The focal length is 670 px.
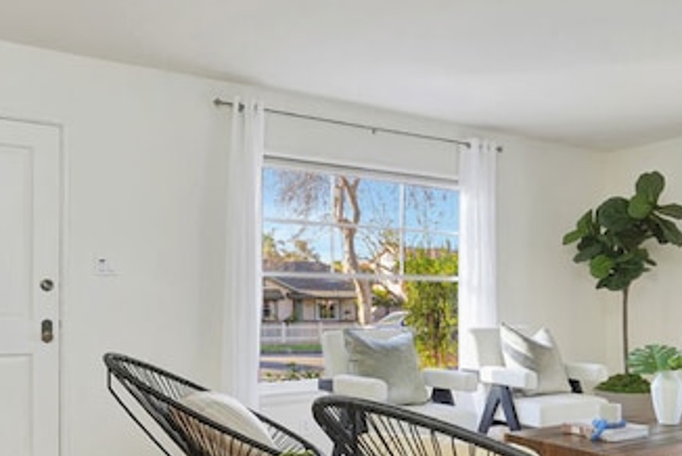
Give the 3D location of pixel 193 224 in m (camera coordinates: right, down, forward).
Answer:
(-0.85, 0.00, 4.03)

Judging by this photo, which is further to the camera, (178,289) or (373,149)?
(373,149)

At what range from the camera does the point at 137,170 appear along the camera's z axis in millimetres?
3915

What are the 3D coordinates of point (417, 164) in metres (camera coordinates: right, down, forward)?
(0.56, -0.44, 4.87)

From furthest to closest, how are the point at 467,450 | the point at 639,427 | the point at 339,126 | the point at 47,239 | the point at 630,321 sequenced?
the point at 630,321, the point at 339,126, the point at 47,239, the point at 639,427, the point at 467,450

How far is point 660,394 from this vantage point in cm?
300

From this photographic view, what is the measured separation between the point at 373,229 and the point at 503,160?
4.22ft

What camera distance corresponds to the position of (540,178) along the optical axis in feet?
17.9

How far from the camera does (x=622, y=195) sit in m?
5.69

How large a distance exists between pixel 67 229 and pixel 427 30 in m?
2.13

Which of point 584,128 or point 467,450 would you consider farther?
point 584,128

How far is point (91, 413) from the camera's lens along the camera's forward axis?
3.64 meters

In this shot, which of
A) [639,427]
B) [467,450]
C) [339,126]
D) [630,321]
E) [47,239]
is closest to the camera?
[467,450]

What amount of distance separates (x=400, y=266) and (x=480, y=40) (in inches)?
71.8

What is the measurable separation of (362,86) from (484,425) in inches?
85.5

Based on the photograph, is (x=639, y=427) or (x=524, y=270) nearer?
(x=639, y=427)

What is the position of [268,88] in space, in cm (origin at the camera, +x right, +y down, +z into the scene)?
(-43, -84, 433)

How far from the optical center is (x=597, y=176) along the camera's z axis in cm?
582

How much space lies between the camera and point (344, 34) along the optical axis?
3.47m

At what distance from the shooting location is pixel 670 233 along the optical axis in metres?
4.85

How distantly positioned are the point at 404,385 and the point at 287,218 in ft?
4.65

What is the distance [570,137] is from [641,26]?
6.93 ft

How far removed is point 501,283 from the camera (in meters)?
5.11
